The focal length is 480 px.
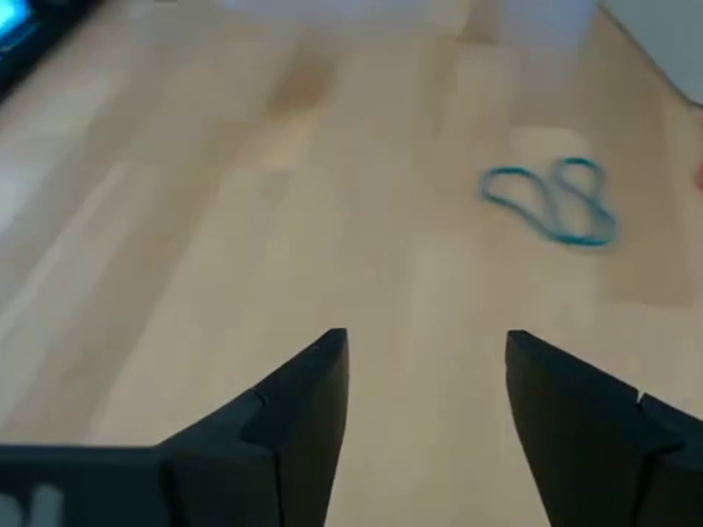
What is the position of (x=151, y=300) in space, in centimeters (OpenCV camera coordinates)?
(-11.3, 2.1, 27.2)

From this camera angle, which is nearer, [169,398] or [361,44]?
[169,398]

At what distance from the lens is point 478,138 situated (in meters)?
0.316

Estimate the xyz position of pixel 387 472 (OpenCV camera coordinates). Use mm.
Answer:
(15, 89, 201)

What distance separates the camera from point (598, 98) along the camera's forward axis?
32.5 centimetres

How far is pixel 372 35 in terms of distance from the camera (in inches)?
16.08

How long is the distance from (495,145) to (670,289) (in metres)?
0.136

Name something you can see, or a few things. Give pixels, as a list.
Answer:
- teal rubber band (551, 201)

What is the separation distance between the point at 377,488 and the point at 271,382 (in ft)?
0.471

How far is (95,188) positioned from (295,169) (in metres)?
0.142

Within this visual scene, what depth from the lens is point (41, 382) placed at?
250 mm

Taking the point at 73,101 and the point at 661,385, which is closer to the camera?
the point at 661,385

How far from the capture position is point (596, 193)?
10.85 inches

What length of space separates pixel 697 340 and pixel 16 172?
449 millimetres

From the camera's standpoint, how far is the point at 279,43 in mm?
421

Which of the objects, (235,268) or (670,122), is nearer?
(235,268)

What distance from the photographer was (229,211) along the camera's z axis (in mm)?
306

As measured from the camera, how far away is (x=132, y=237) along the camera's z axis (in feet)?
0.996
